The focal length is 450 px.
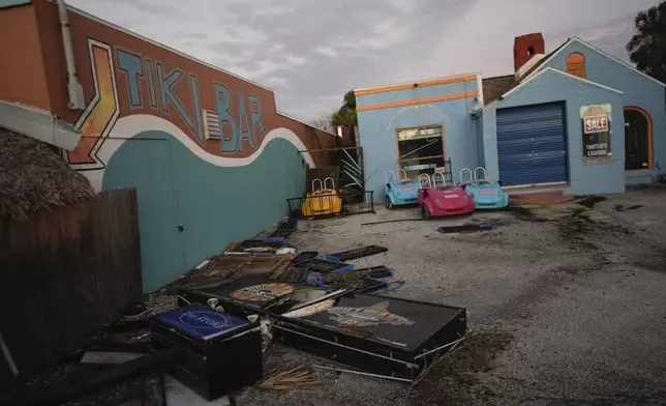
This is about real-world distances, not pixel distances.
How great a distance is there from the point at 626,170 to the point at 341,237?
12.1 metres

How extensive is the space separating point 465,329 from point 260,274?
3518mm

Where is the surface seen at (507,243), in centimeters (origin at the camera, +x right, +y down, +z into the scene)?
(323, 76, 841)

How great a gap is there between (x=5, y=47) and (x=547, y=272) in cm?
746

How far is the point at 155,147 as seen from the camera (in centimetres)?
712

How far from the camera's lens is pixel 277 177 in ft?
42.4

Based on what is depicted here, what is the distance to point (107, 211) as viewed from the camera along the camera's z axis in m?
5.37

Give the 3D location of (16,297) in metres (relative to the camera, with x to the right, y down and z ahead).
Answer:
(-2.74, 0.82, 3.92)

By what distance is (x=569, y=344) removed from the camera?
4.16 metres

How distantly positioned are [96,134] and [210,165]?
3.13 m

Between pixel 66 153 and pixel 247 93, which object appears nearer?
pixel 66 153

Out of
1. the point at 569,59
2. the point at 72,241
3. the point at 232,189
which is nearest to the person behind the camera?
the point at 72,241

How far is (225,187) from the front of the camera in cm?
955

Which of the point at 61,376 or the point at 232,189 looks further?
the point at 232,189

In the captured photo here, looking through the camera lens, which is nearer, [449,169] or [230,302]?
[230,302]

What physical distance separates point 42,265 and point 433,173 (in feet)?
43.0

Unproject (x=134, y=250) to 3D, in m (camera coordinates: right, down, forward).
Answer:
(-2.56, 0.61, 5.87)

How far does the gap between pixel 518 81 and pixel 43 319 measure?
60.4 ft

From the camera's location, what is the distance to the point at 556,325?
181 inches

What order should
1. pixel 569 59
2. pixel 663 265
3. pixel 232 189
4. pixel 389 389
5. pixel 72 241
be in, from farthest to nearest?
pixel 569 59
pixel 232 189
pixel 663 265
pixel 72 241
pixel 389 389

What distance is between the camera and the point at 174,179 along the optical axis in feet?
25.0

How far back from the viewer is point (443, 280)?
256 inches

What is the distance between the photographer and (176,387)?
3.76 m
